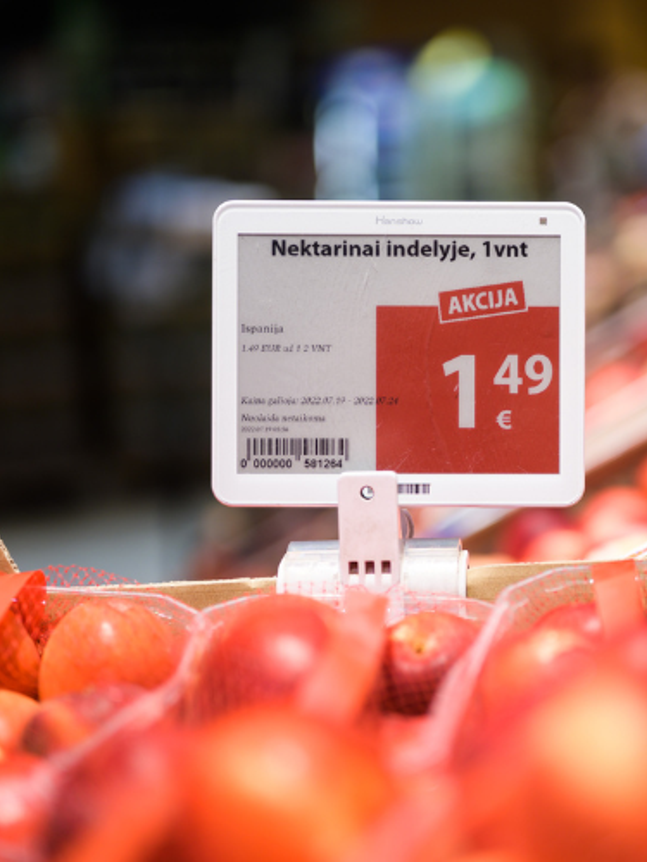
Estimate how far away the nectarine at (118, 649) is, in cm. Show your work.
Edges: (41, 658), (182, 643)
Physical size: about 4.8 cm
Apparent size = sqrt((182 - 41)^2 + (658 - 643)^2) = 142 px
Focal length: about 1860 px
Depth = focal length * physical size / apparent size = 1860 * 4.8 / 142 = 62.9 cm
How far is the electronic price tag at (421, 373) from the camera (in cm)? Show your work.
Edges: (211, 354), (583, 354)
Physical size: about 13.6 cm
Apparent size = 583 - 211 = 372 px
Depth = focal length * physical size / apparent size = 1860 * 13.6 / 372 = 68.0 cm
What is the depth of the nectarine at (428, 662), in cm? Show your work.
Edges: (453, 613), (388, 709)
Physical size: about 3.8 cm
Apparent size = sqrt((453 - 388)^2 + (709 - 613)^2) = 116 px
Depth = focal length * physical size / apparent size = 1860 * 3.8 / 116 = 60.9 cm
